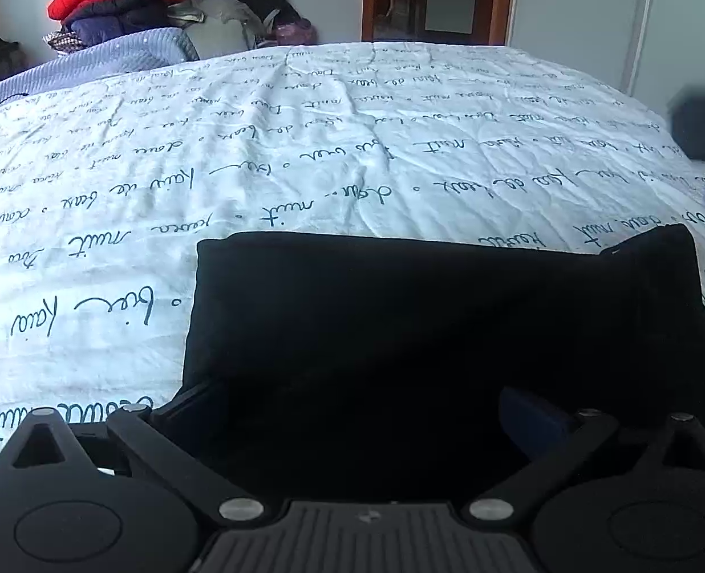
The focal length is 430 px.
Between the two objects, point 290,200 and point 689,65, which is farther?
point 689,65

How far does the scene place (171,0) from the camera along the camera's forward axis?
159.3 cm

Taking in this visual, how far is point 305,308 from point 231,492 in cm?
10.6

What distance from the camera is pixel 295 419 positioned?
146 millimetres

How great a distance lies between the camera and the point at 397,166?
0.302 meters

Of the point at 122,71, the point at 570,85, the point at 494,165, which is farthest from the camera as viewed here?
the point at 122,71

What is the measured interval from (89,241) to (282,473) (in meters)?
0.203

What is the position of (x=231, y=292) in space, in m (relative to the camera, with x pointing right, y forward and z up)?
(-0.052, 0.176, -0.002)

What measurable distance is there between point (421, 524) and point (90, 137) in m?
0.480

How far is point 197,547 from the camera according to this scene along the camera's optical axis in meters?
0.051

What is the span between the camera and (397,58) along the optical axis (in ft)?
1.853

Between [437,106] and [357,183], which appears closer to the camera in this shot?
[357,183]

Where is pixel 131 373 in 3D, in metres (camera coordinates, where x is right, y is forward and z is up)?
(-0.099, 0.168, -0.039)

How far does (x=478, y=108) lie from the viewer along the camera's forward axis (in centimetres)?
40.6

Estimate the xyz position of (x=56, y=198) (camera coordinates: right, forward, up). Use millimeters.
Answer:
(-247, 283, 73)

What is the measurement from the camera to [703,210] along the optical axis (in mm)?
272

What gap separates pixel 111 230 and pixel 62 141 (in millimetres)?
256

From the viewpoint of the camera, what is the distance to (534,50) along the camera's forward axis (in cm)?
117.6

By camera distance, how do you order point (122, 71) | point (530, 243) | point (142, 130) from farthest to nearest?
point (122, 71) → point (142, 130) → point (530, 243)

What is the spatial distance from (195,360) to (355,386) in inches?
2.44

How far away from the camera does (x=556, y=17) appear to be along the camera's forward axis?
99.8 centimetres

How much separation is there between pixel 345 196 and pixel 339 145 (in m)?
0.078

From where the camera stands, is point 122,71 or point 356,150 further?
point 122,71
